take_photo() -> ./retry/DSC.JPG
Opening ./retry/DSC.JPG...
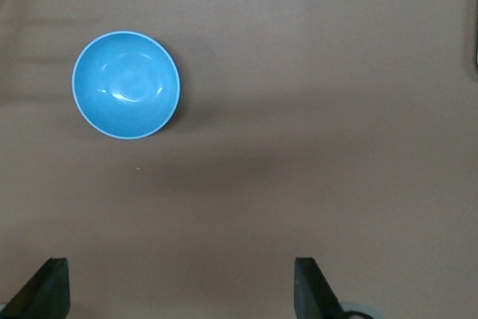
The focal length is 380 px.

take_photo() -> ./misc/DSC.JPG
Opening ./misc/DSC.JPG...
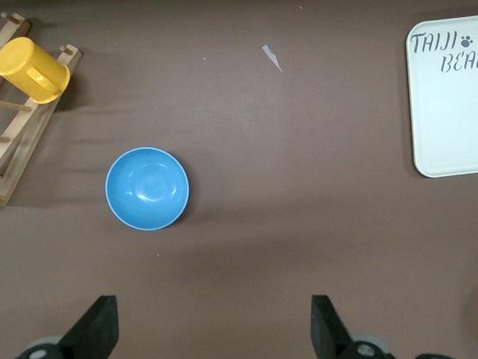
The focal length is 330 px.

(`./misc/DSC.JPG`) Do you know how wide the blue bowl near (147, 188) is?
Approx. 13.4 cm.

